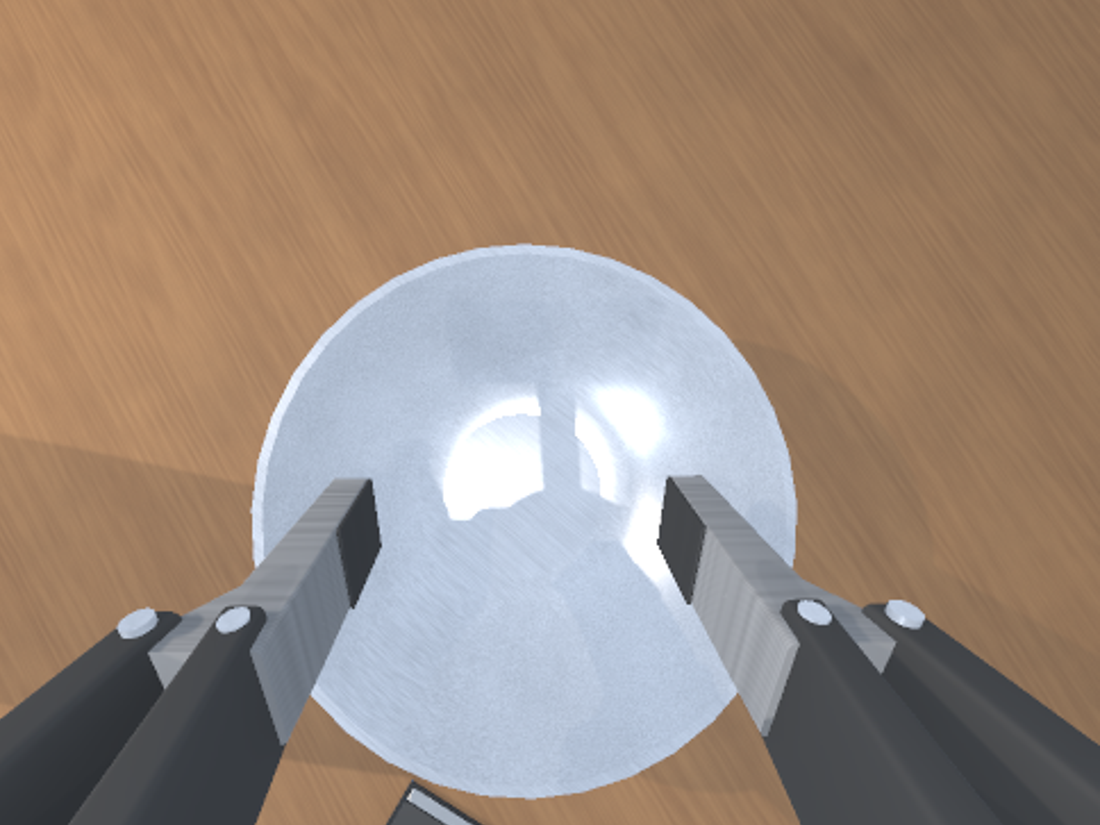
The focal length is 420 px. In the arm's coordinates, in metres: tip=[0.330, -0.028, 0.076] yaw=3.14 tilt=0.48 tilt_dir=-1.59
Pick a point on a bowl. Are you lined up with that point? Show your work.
Bowl: at (523, 514)
Spot straight below the gripper: (516, 495)
Error right in the picture ≈ 0.003 m
Error up in the picture ≈ -0.008 m
Picture right, in the arm's axes = (cos(yaw), sin(yaw)) = (cos(3.14), sin(3.14)) = (-1.000, 0.002)
Picture up, in the arm's axes = (-sin(yaw), cos(yaw)) = (-0.002, -1.000)
Move = error right * picture right + error up * picture up = 0.003 * (-1.000, 0.002) + (-0.008) * (-0.002, -1.000) = (-0.003, 0.008) m
Goal = tip + move = (0.330, -0.028) + (-0.003, 0.008) = (0.327, -0.020) m
Length of the move = sqrt((-0.003)^2 + 0.008^2) = 0.009 m
Lined up (within 0.02 m)? 0.009 < 0.02, so yes
